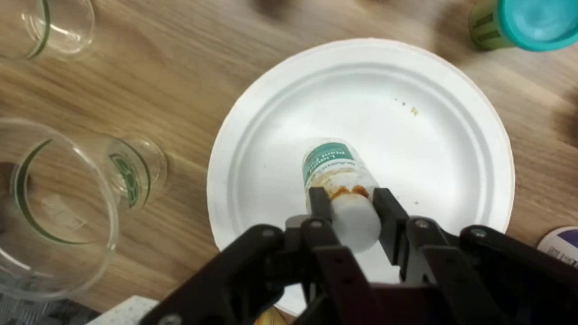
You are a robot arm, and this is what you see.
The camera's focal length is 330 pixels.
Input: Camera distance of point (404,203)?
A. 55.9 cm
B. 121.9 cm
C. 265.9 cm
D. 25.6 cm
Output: D.
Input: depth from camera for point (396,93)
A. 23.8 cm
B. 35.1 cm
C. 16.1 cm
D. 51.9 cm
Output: A.
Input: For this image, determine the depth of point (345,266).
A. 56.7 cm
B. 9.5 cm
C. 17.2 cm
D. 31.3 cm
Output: B.
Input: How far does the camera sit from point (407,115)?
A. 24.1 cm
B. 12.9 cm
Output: A.
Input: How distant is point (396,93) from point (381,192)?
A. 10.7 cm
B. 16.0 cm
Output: A.
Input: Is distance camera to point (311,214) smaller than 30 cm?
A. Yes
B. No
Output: A.
